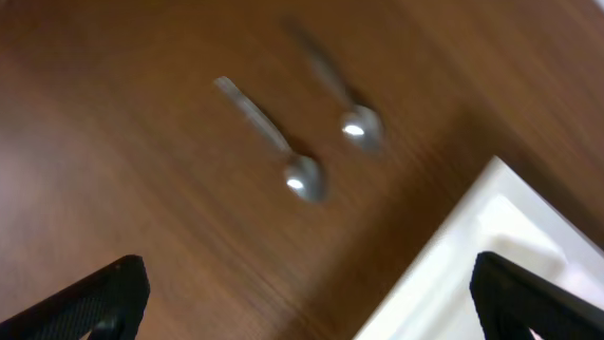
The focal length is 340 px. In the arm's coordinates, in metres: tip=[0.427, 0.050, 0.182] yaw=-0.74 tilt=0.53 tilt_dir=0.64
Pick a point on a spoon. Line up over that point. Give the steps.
Spoon: pixel (303, 174)
Going straight down, the gripper lands at: (286, 204)
Error right in the image ≈ 0.015 m
Error up in the image ≈ 0.025 m
Image right, in the arm's axes = (cos(yaw), sin(yaw)) = (cos(-0.74), sin(-0.74)) = (0.738, -0.674)
Image up, in the arm's axes = (-sin(yaw), cos(yaw)) = (0.674, 0.738)
Move = error right × image right + error up × image up = 0.015 × (0.738, -0.674) + 0.025 × (0.674, 0.738) = (0.028, 0.008) m
New position = tip + move = (0.427, 0.050) + (0.028, 0.008) = (0.455, 0.058) m
Distance to move = √(0.028² + 0.008²) = 0.029 m
Lined up before the move (within 0.02 m)? 0.029 ≥ 0.02, so no
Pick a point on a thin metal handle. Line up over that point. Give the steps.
Thin metal handle: pixel (265, 127)
Going straight down, the gripper lands at: (286, 204)
Error right in the image ≈ -0.018 m
Error up in the image ≈ 0.065 m
Image right, in the arm's axes = (cos(yaw), sin(yaw)) = (cos(-0.74), sin(-0.74)) = (0.738, -0.674)
Image up, in the arm's axes = (-sin(yaw), cos(yaw)) = (0.674, 0.738)
Move = error right × image right + error up × image up = -0.018 × (0.738, -0.674) + 0.065 × (0.674, 0.738) = (0.031, 0.060) m
New position = tip + move = (0.427, 0.050) + (0.031, 0.060) = (0.458, 0.110) m
Distance to move = √(0.031² + 0.060²) = 0.068 m
Lined up before the move (within 0.02 m)? 0.068 ≥ 0.02, so no
